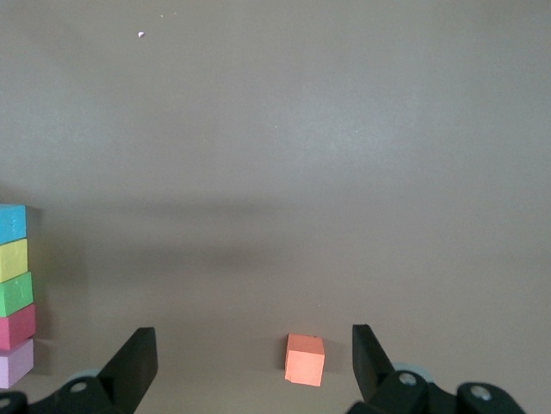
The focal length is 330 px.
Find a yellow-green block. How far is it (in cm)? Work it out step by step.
Location: (14, 263)
Edges: (13, 242), (14, 276)
Size in pixels = √((14 − 13)² + (276 − 242)²) = 34 px
Physical size ≈ 6.1 cm
Depth = focal length × physical size / size in pixels = 330 × 6.1 / 34 = 59.2 cm
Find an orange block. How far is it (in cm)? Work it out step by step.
Location: (305, 358)
Edges: (286, 357), (323, 362)
Size in pixels = √((323 − 286)² + (362 − 357)²) = 37 px
Physical size ≈ 6.3 cm
Depth = focal length × physical size / size in pixels = 330 × 6.3 / 37 = 56.2 cm
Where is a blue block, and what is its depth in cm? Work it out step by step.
Location: (12, 215)
Edges: (13, 204), (13, 241)
Size in pixels = 241 − 204 = 37 px
Physical size ≈ 6.2 cm
Depth = focal length × physical size / size in pixels = 330 × 6.2 / 37 = 55.3 cm
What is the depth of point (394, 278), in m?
0.597
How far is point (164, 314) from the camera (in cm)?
61.8
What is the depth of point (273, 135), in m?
0.567
